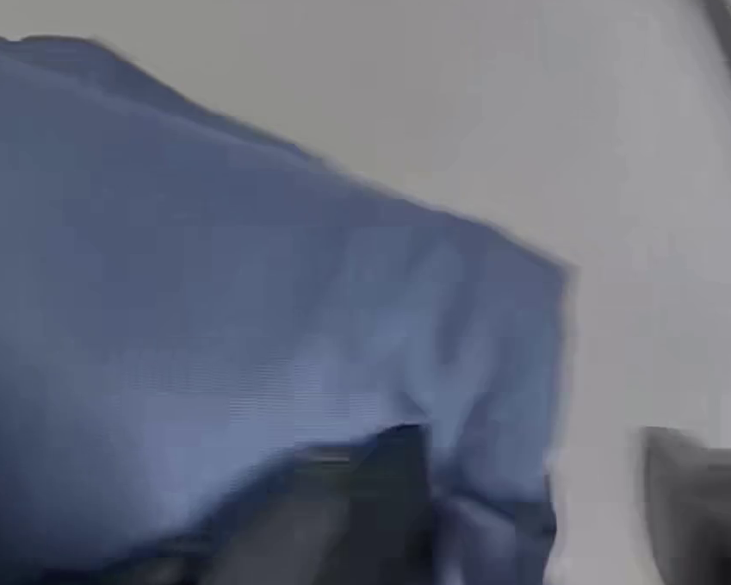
The distance between the lens and the spot at <537, 64> is 24.6 centimetres.
Measured from the camera, the closer of the spot at <228, 63> and the spot at <543, 146> is the spot at <228, 63>.
The spot at <558, 29> lies at roughly 27.4 centimetres from the camera.
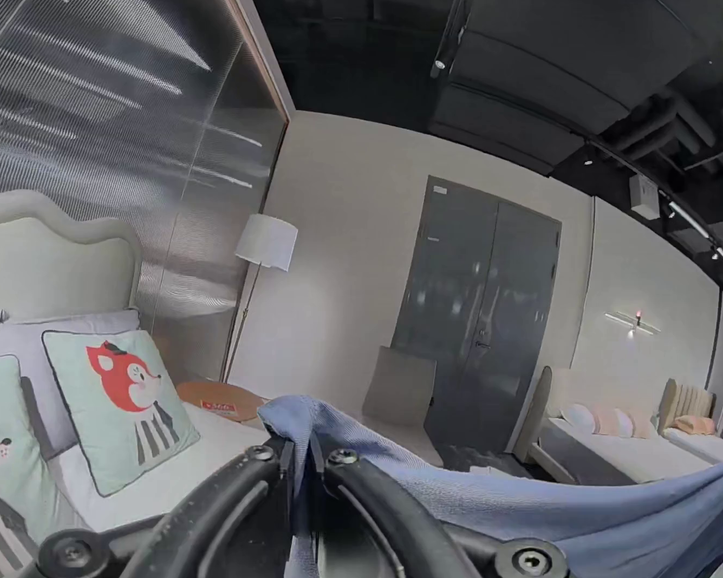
The distance between the lens and the spot at <221, 313> is 218.8 centimetres.
Measured from the camera, the closer of the spot at <445, 252> and the spot at <173, 113> is the spot at <173, 113>.
The spot at <75, 168> lies at roughly 65.4 centimetres from the camera.
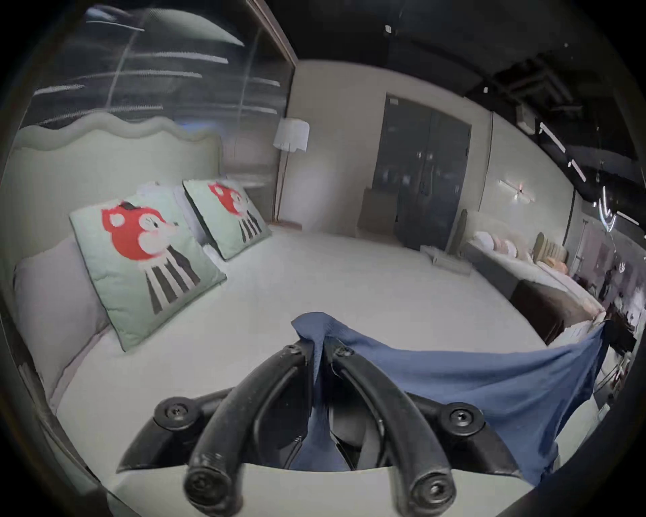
The distance between the lens and the spot at <363, 210> is 183.7 centimetres.
Measured from the camera, the closer of the spot at <317, 204> and the spot at <230, 126> is the spot at <230, 126>.
The spot at <472, 164> lies at roughly 216.6 centimetres from the camera.
